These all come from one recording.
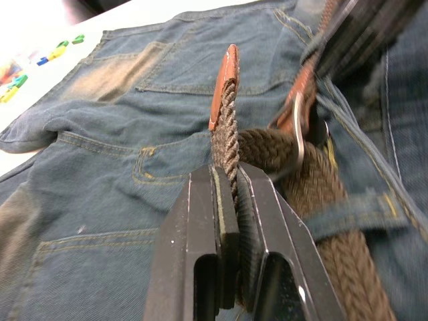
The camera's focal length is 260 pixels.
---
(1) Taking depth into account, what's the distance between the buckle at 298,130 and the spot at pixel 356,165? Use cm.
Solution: About 4 cm apart.
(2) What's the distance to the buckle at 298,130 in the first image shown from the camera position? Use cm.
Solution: The buckle at 298,130 in the first image shown sits about 12 cm away.
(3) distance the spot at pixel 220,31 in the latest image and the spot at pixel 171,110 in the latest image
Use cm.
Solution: Roughly 15 cm in a straight line.
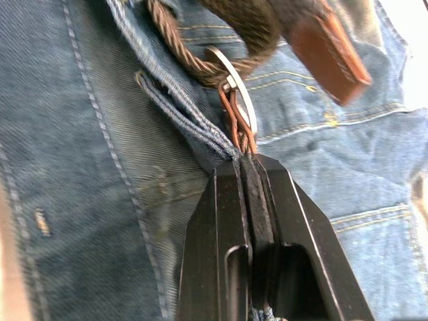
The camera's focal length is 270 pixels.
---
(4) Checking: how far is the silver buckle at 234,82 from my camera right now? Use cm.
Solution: It's roughly 11 cm from the lens.
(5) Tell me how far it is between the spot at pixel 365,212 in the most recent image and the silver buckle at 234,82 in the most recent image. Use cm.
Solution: That's roughly 9 cm.
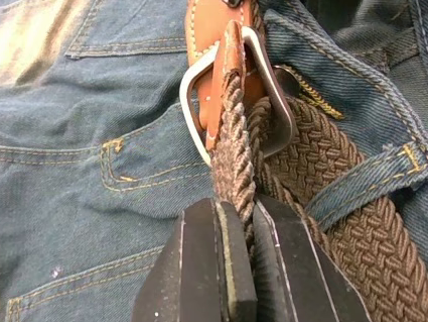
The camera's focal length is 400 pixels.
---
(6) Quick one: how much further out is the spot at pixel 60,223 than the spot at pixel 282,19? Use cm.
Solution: The spot at pixel 60,223 sits 11 cm further back.
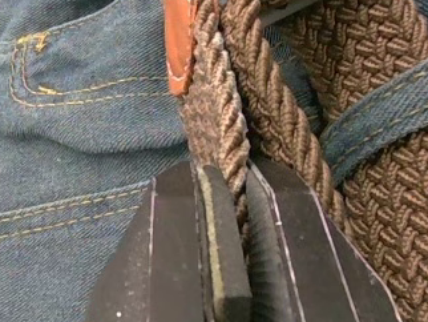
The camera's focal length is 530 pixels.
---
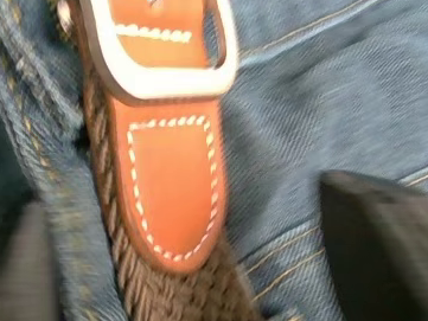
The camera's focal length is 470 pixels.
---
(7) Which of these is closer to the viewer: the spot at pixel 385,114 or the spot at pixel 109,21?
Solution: Should be the spot at pixel 109,21.
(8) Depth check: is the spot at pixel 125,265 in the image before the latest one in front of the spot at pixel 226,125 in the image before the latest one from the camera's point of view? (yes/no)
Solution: yes
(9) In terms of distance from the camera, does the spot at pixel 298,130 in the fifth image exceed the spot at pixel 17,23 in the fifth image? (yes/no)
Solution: yes
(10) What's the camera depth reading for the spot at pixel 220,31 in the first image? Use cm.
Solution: Roughly 33 cm.
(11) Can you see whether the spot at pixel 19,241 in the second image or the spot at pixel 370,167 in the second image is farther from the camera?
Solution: The spot at pixel 370,167 in the second image is more distant.
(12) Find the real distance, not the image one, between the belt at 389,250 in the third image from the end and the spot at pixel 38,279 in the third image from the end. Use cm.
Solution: Best guess: 20 cm.
